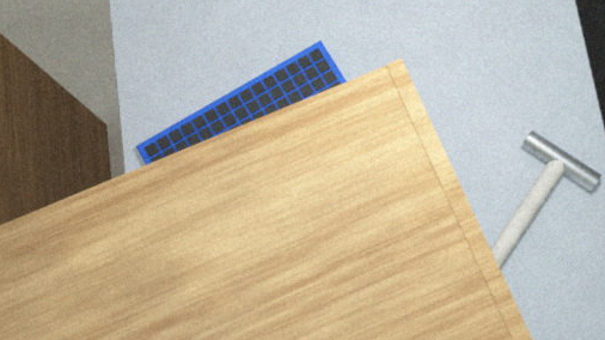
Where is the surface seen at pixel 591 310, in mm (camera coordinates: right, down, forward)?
(384, 187, 1084)

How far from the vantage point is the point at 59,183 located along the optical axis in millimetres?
1654

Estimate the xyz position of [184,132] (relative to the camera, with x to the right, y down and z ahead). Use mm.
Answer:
(-164, -53, 1152)

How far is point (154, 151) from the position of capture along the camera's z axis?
3.772ft

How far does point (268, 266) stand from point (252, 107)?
58.6 centimetres

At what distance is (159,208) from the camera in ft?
1.98

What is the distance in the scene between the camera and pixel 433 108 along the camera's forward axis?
115.4 cm

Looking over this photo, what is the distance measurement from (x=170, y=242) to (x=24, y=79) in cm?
106.0

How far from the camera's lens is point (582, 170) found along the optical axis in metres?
1.10

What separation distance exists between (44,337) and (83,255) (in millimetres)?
62

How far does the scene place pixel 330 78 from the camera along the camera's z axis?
3.788 feet

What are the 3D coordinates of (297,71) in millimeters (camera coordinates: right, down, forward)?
(-8, -140, 1160)

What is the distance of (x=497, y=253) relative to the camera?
108.2cm

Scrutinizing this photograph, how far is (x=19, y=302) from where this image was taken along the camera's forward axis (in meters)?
0.60

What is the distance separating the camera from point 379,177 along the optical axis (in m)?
0.60
